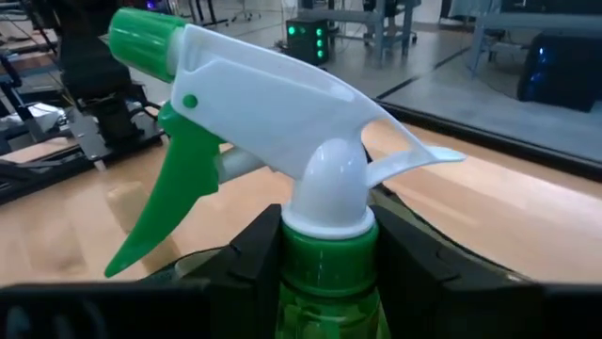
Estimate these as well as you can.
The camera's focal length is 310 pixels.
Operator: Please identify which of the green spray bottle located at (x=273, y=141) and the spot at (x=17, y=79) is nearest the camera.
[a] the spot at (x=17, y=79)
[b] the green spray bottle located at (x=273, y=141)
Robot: b
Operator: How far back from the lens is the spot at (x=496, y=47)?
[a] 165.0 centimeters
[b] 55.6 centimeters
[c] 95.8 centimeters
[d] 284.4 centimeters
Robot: d
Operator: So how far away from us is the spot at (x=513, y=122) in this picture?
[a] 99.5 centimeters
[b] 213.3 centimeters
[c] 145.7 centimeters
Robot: b
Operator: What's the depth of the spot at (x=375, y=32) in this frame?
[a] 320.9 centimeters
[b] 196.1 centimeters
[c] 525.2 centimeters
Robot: a
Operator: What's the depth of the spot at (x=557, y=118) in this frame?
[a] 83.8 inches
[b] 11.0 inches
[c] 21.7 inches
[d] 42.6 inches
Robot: a
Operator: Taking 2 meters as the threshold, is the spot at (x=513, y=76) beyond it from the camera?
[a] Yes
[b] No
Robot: a
